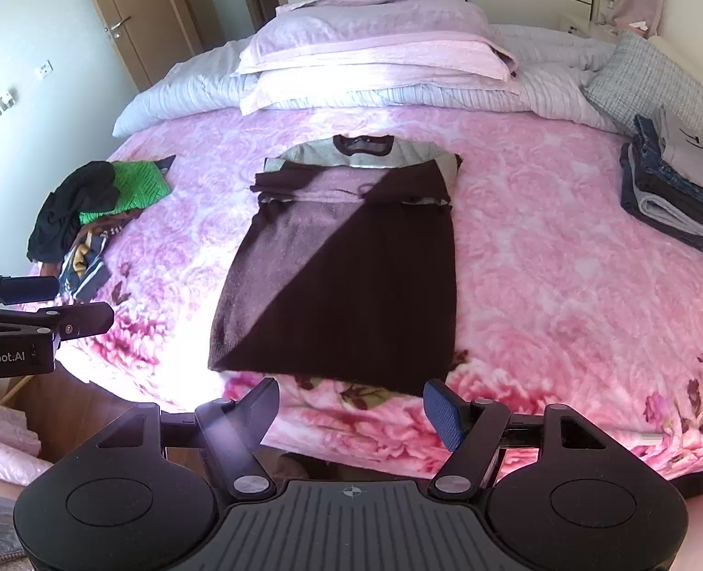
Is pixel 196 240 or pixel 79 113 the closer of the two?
pixel 196 240

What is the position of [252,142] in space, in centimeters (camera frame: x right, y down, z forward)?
(-27.0, -39.8, 86.2)

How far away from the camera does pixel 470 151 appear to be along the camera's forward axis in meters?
0.717

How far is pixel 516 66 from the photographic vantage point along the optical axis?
676 mm

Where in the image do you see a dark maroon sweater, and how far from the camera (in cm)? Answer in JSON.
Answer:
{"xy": [348, 279], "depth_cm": 54.4}

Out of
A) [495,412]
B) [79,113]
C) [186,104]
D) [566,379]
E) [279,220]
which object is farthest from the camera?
[79,113]

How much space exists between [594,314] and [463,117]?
605 mm

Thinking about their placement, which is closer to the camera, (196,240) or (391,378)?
(391,378)

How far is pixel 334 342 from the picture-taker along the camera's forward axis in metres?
0.484

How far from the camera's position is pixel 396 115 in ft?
2.724

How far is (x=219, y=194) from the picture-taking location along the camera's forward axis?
2.444 ft

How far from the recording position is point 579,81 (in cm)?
68.5

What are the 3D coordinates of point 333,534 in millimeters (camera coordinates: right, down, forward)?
(-3, 39, 43)

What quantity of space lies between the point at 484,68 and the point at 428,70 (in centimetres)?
14.7

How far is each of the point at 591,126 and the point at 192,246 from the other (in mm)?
1084

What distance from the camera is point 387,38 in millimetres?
696

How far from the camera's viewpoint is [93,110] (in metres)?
1.466

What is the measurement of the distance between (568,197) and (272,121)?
2.650 ft
